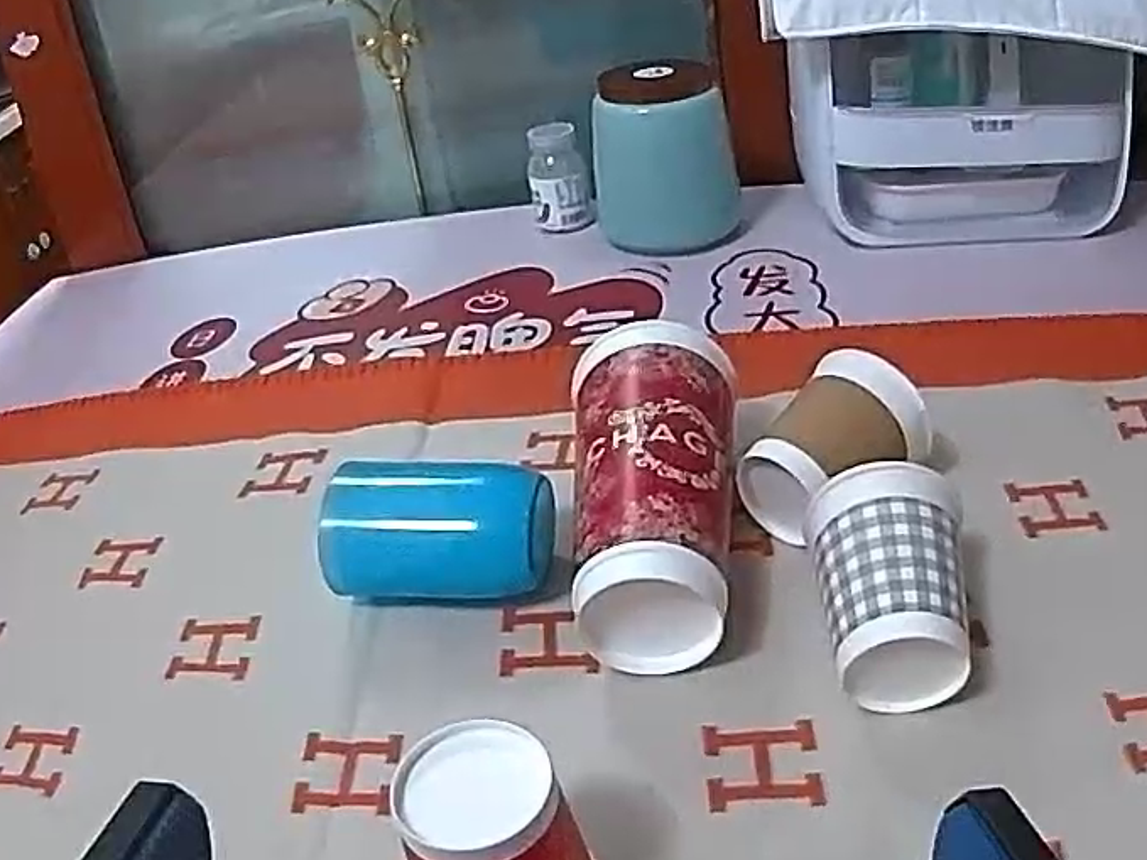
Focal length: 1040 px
Which has less clearance from the photo's top edge, the blue cup at pixel (399, 527) or the tall red cup at pixel (652, 391)?
Answer: The tall red cup
Someone told to hand over the left one of the tall red cup at pixel (652, 391) and the blue cup at pixel (399, 527), as seen in this photo, gives the tall red cup at pixel (652, 391). Was that wrong?
Answer: Yes
Starting from the centre of the picture, which direction leads toward the blue cup at pixel (399, 527), right or left?
Answer: Left
Moving your eyes upward from the bottom of the picture, which do you hit first: the blue cup at pixel (399, 527) or the tall red cup at pixel (652, 391)?
Answer: The blue cup
